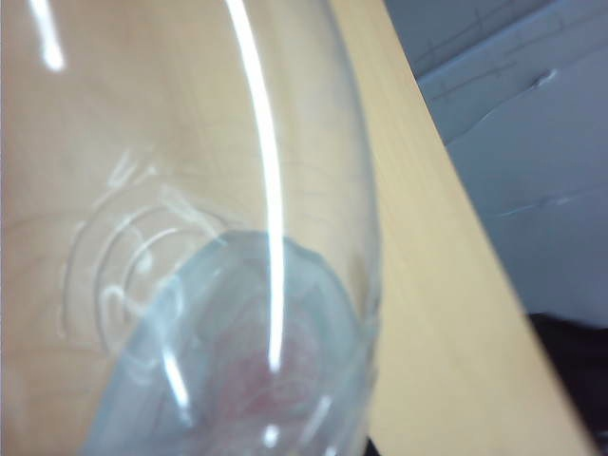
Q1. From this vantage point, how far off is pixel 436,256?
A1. Approximately 44.4 centimetres.

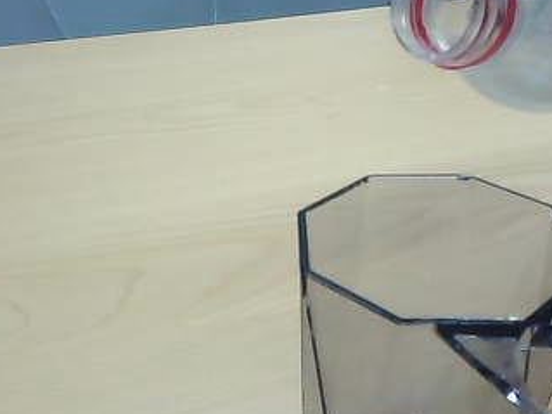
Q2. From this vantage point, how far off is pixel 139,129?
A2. Approximately 52.8 centimetres.

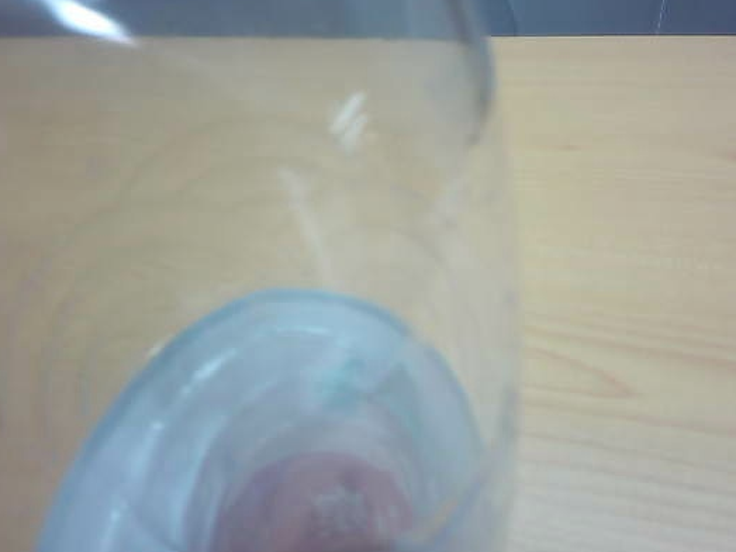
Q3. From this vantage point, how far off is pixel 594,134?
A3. Approximately 39.5 centimetres.

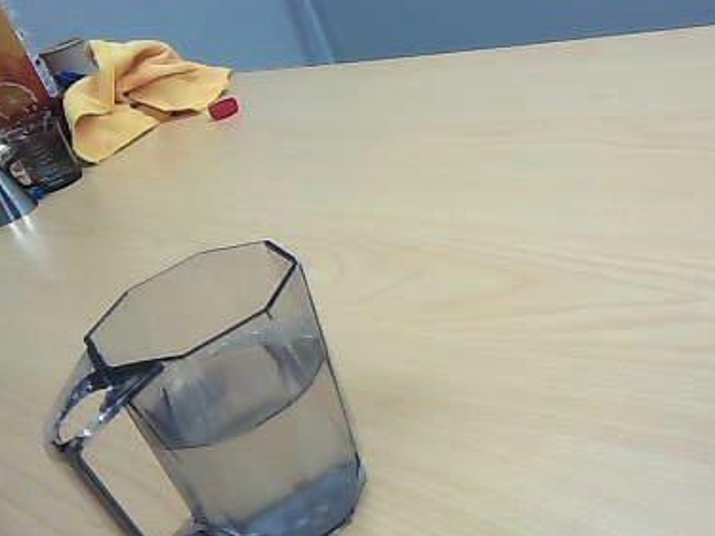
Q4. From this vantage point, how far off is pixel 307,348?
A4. Approximately 30.5 centimetres.

